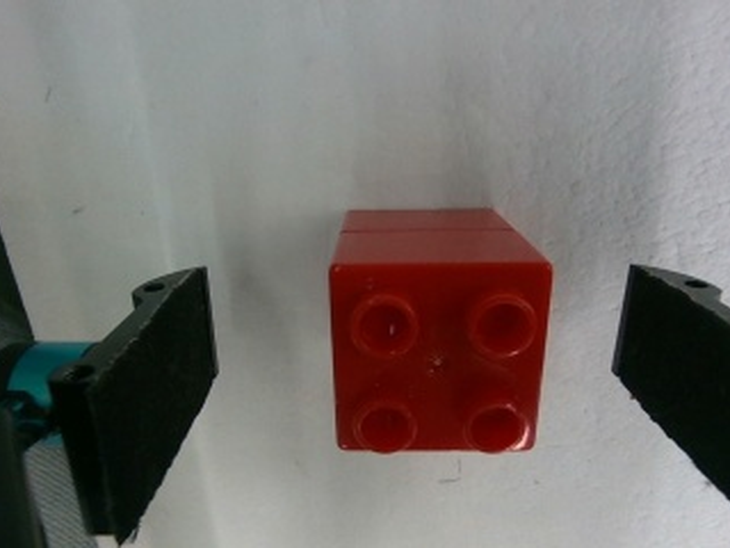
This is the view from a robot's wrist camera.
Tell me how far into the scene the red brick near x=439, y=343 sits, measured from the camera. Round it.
~7 cm
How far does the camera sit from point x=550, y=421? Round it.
~12 cm
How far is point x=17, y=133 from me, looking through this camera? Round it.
~10 cm
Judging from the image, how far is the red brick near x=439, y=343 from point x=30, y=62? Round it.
~10 cm
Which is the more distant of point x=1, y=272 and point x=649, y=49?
Point x=1, y=272
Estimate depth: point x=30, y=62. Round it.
~10 cm
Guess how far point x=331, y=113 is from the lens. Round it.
~10 cm
